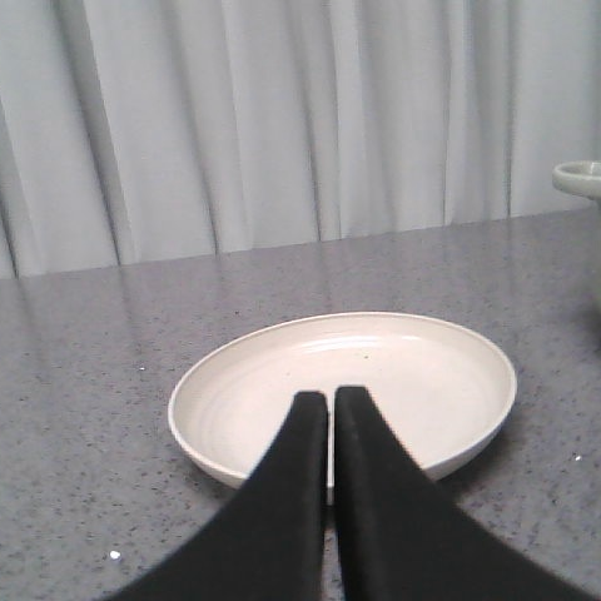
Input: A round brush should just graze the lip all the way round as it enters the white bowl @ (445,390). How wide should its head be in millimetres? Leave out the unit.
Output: 185
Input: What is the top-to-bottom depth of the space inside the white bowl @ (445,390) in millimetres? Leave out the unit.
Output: 21
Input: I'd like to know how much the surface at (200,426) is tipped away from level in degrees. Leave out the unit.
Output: 37
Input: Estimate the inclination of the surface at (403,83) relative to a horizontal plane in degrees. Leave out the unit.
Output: 88
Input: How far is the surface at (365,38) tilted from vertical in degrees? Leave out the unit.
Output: 3
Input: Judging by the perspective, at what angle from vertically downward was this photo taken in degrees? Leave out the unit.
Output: 70
